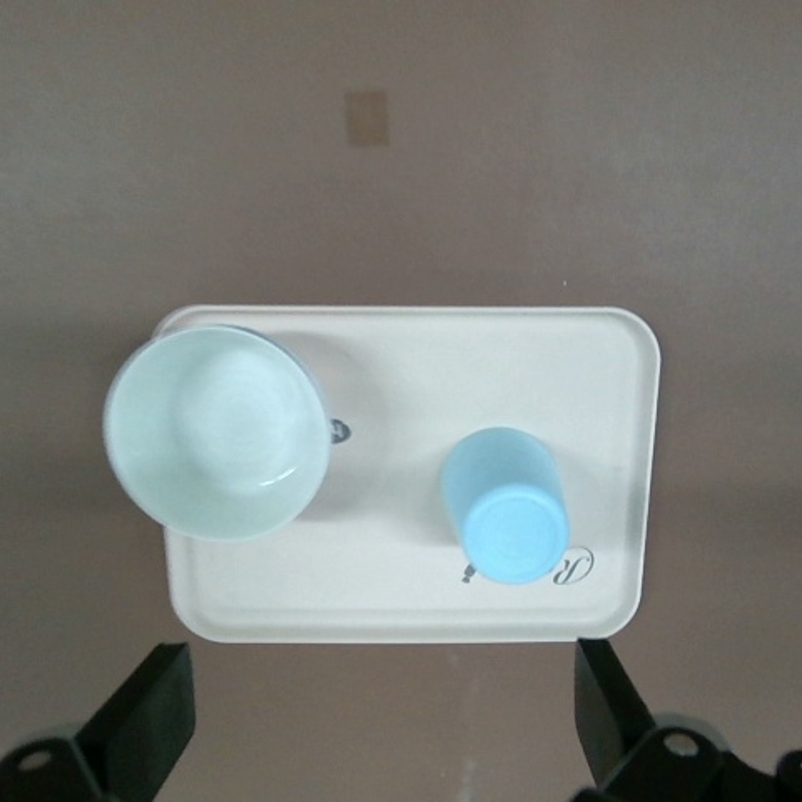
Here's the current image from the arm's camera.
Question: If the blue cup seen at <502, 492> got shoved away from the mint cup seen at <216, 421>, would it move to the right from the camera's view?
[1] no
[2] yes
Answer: [2] yes

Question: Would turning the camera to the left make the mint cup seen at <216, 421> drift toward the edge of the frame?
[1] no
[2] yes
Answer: [1] no

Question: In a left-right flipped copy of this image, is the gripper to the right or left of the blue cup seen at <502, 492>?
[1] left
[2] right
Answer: [2] right

